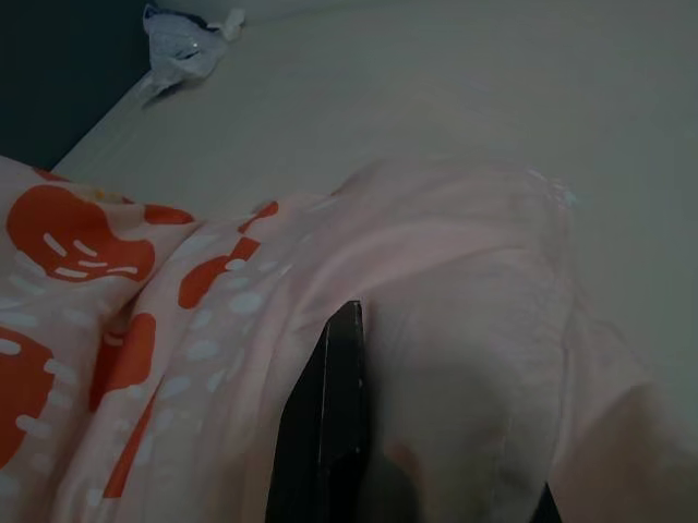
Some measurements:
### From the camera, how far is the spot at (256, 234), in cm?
22.8

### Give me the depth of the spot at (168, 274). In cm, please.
22.5

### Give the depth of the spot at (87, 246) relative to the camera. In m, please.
0.233

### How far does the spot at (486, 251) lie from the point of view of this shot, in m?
0.122

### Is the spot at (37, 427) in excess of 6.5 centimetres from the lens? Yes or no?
Yes

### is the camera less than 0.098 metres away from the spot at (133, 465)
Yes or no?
No

